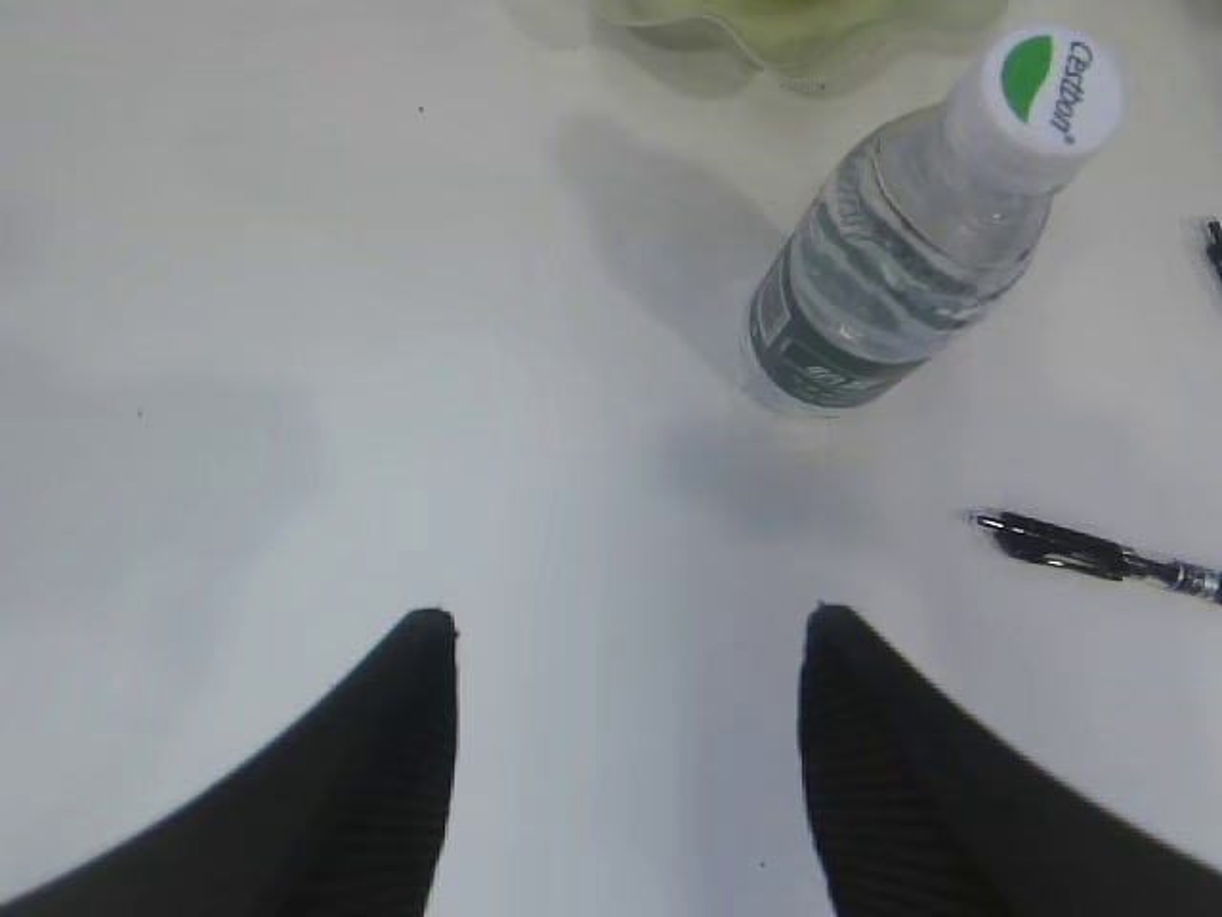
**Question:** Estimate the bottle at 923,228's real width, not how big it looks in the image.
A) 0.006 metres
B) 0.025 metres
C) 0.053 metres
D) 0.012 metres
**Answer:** C)

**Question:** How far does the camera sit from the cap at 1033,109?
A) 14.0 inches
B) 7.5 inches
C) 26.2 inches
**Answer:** B)

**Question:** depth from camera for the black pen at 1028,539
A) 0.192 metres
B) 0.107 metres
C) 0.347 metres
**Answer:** C)

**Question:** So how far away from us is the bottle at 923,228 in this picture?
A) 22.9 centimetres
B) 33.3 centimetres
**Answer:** A)

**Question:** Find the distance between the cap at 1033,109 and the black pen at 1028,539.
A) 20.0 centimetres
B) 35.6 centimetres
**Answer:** A)

